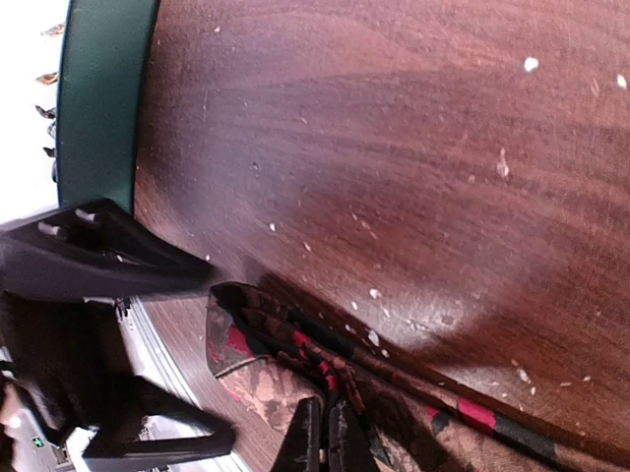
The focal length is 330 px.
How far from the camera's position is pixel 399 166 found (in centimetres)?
9.0

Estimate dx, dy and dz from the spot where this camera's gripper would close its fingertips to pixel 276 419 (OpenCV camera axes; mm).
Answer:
(-16, 7, 7)

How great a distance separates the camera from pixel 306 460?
6.0 cm

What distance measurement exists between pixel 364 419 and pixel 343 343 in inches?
1.14

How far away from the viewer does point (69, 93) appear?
214 mm

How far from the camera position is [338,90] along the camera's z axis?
0.334 ft

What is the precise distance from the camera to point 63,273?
0.084 metres

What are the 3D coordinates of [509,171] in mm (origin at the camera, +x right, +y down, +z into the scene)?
(44, -14, 68)

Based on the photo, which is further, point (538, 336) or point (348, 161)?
point (348, 161)

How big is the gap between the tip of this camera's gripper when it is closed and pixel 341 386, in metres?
0.010

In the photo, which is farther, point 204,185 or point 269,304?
point 204,185

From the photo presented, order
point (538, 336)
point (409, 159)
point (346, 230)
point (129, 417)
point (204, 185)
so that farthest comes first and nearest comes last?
point (204, 185) > point (129, 417) > point (346, 230) > point (409, 159) > point (538, 336)

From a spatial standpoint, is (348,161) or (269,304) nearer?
(348,161)

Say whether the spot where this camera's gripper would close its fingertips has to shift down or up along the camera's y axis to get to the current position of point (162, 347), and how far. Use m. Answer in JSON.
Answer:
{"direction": "down", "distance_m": 0.068}

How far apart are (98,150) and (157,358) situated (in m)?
0.241

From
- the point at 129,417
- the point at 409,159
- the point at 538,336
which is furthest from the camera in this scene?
the point at 129,417

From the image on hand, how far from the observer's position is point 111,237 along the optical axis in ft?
0.409

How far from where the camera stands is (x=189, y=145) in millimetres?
193

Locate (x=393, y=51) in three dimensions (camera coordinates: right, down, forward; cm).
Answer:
(2.1, -5.2, 8.5)

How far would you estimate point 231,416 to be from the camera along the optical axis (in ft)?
0.686

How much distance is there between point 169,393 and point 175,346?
140 millimetres

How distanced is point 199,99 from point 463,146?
158mm

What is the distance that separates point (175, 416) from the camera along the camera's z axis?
5.55 inches

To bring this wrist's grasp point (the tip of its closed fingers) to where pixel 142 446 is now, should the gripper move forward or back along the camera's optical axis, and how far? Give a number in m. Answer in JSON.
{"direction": "forward", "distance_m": 0.023}

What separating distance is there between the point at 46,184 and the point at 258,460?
0.667m

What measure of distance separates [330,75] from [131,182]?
0.941 feet

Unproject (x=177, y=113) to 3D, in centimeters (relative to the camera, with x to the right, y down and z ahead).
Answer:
(-9.7, -8.2, 20.3)
